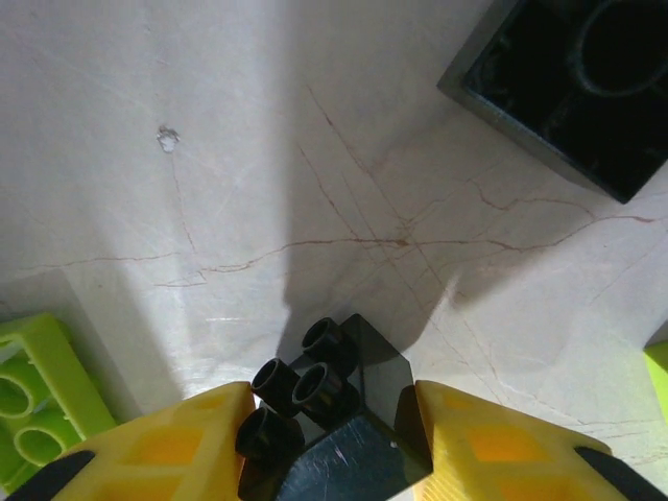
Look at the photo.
<question>For this image, is the black lego at [339, 412] less than 6 in away from the camera?</question>
<answer>Yes</answer>
<question>Give the depth of the lime lego at [31, 402] relative to the camera. Give it in inches.</question>
<answer>3.8 in</answer>
<question>How much more depth does the surface at [112, 370] have than the surface at [144, 86]? Give it in inches.</question>
<answer>1.0 in</answer>
